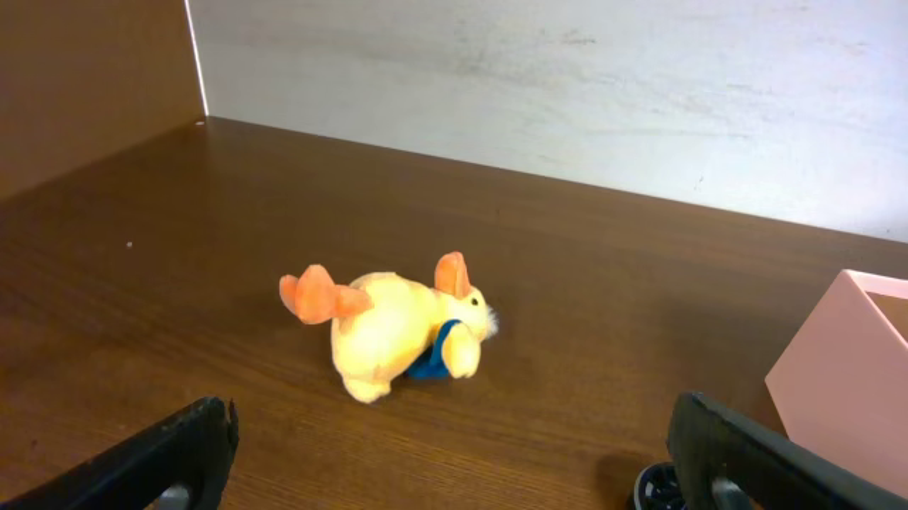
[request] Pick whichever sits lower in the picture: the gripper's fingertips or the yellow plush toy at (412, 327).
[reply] The gripper's fingertips.
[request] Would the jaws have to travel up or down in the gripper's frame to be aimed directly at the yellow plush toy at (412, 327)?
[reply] Down.
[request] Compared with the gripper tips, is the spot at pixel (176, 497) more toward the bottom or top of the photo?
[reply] Bottom.
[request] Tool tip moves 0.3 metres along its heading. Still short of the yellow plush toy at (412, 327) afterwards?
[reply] No.
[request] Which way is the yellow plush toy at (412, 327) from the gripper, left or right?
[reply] Left.
